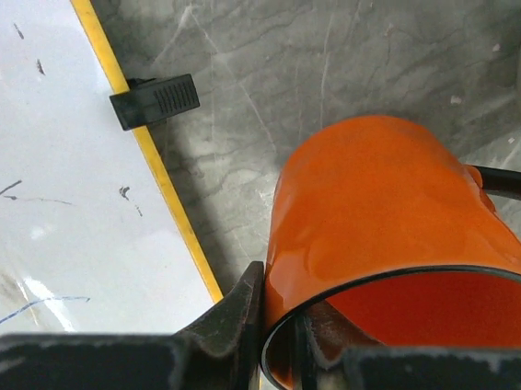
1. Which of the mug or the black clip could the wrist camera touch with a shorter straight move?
The mug
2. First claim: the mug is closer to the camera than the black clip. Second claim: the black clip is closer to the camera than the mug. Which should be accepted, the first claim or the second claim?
The first claim
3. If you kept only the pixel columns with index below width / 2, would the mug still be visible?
No
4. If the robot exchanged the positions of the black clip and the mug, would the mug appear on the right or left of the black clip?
Left
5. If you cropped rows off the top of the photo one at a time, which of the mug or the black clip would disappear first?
The black clip
